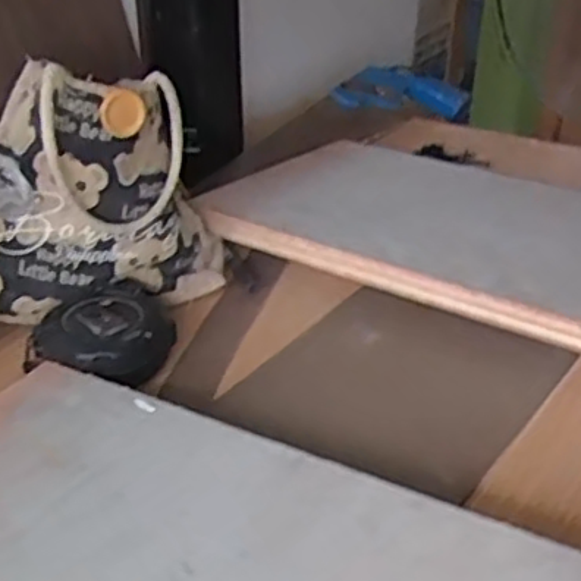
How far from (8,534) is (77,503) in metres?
0.039

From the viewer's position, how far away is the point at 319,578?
386 millimetres

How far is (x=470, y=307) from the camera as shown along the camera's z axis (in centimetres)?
59.9

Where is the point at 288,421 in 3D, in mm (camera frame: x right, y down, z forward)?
(-1, 79, 512)

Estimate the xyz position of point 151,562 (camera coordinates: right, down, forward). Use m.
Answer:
(-0.067, 0.131, 0.399)

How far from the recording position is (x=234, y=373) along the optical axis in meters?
0.579

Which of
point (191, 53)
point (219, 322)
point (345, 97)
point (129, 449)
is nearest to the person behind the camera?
point (129, 449)

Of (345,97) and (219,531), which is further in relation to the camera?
(345,97)

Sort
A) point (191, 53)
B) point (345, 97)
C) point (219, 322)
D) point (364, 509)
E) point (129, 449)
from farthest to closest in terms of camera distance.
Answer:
point (345, 97) > point (191, 53) > point (219, 322) > point (129, 449) > point (364, 509)

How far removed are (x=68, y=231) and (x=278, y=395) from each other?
0.601 feet

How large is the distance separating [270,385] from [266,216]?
0.171 m

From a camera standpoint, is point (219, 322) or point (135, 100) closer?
point (135, 100)

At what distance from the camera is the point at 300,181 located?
2.507 ft

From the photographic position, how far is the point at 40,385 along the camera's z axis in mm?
535

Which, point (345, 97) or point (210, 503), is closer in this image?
point (210, 503)

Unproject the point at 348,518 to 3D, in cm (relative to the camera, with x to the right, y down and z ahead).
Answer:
(2.9, 11.4, 41.9)

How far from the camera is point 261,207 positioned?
2.290 ft

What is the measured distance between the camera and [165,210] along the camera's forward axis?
0.602 m

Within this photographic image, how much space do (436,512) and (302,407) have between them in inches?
5.21

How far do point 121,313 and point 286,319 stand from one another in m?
0.129

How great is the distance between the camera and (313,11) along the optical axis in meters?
1.166

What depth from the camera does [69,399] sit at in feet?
1.698

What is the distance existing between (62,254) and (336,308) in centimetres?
20.7
